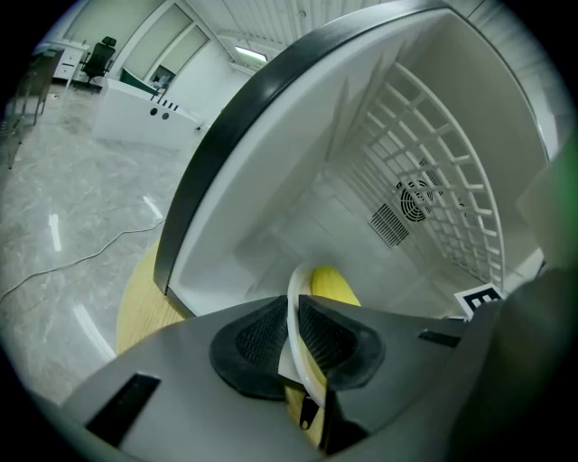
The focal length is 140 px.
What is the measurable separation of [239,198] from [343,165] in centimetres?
22.1

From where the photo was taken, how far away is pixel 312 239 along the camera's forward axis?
0.27 meters

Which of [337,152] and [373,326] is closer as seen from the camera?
[373,326]

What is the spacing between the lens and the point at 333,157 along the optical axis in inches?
8.72

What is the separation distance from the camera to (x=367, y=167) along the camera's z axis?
0.22 m

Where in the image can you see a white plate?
(293, 287)

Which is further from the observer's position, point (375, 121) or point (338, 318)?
point (375, 121)

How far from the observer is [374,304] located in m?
0.27

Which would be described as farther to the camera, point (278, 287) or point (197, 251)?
point (278, 287)

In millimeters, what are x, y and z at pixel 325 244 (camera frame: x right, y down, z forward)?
(70, 27, 267)

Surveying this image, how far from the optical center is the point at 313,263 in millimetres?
280

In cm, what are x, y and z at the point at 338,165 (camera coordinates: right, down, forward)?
(8.6, -11.9, 22.6)

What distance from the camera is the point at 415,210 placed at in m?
0.21

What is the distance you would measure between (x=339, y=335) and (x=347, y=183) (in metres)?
0.24

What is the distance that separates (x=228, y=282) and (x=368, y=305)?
0.32 meters

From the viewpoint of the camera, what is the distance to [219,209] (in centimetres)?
6.5

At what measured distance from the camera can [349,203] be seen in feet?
0.79

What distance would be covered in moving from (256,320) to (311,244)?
0.21 meters
